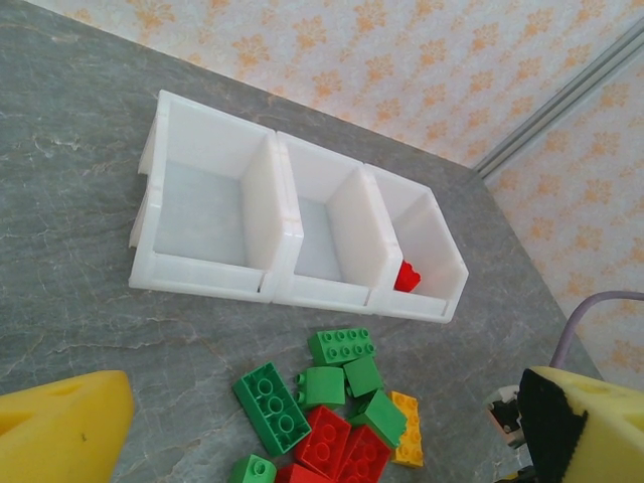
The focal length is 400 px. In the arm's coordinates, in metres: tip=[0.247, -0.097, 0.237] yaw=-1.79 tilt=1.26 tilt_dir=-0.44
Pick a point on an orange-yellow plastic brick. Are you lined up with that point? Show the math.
Orange-yellow plastic brick: pixel (408, 455)
Where the gripper would land if lowered straight down: below the image
Offset right in the image ≈ 0.229 m
Offset up in the image ≈ 0.060 m
Image right, in the arm's axes = (cos(yaw), sin(yaw)) = (cos(-1.79), sin(-1.79)) = (-0.217, -0.976)
Image up, in the arm's axes = (-sin(yaw), cos(yaw)) = (0.976, -0.217)
Move = offset right × image right + offset up × image up = 0.229 × (-0.217, -0.976) + 0.060 × (0.976, -0.217) = (0.009, -0.237) m
Goal = tip + move = (0.247, -0.097) + (0.009, -0.237) = (0.256, -0.334) m
Distance to move = √(0.009² + (-0.237)²) = 0.237 m
Lined up (within 0.02 m)? 0.237 ≥ 0.02, so no
